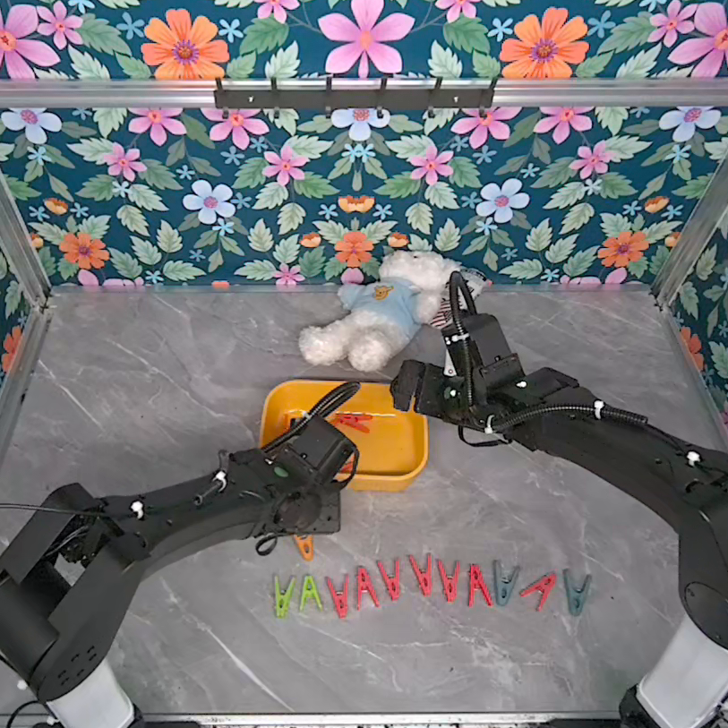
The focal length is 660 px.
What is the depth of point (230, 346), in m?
1.147
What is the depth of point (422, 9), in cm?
87.0
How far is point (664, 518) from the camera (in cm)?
54.2
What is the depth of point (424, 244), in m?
1.195
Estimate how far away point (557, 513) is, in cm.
95.2
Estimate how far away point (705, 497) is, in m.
0.488
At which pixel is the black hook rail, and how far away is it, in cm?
(276, 99), 93.6 cm
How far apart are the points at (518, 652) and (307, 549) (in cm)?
29.8
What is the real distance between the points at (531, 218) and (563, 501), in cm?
48.8
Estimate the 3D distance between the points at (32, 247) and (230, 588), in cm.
71.7
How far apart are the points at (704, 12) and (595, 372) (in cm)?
54.5
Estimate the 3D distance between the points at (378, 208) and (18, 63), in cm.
58.7
